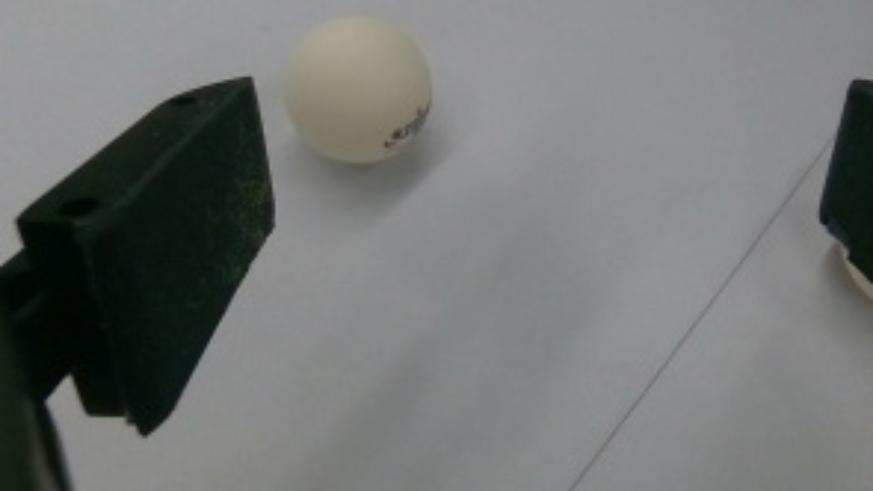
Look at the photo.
Measured across, the ball at (x=359, y=81) comes to 4 cm.
